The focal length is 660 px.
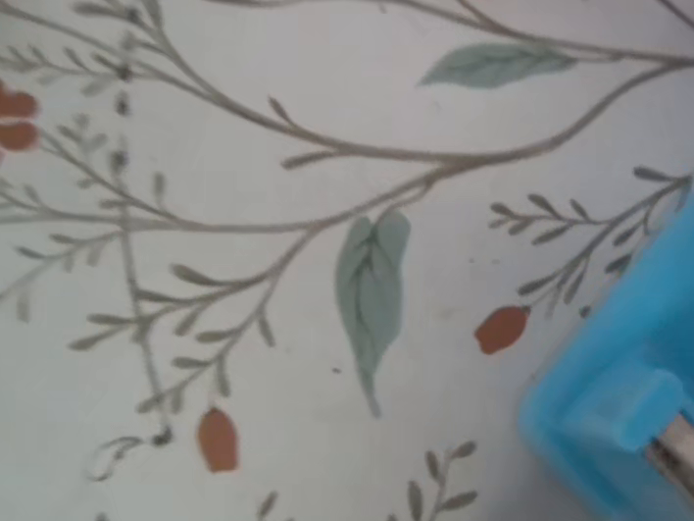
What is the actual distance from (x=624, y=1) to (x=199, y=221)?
89mm

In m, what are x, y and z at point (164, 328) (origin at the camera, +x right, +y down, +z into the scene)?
(-0.029, 0.011, 0.125)

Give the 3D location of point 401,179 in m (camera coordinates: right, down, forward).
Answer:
(0.011, -0.014, 0.123)

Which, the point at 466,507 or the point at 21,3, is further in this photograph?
the point at 21,3

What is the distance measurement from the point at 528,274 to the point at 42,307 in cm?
8.2

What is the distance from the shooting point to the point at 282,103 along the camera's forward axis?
130 millimetres

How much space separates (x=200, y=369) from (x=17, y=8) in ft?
0.224

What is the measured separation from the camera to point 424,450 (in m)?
0.113

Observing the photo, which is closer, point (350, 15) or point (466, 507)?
point (466, 507)

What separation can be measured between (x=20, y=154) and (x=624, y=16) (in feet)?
0.364

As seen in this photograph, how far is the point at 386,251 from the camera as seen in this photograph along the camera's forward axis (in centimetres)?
12.1

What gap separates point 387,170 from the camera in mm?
124

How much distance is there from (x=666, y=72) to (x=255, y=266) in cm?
8.4

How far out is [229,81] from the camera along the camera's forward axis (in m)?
0.132

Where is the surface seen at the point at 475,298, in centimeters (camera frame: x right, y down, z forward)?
(2.3, 0.6, 11.7)

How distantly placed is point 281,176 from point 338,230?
0.044 ft

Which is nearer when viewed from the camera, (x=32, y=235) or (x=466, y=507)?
(x=466, y=507)

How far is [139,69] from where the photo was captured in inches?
5.30

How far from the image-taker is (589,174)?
0.118 m

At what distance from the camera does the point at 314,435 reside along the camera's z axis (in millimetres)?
117

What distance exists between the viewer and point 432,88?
0.413ft
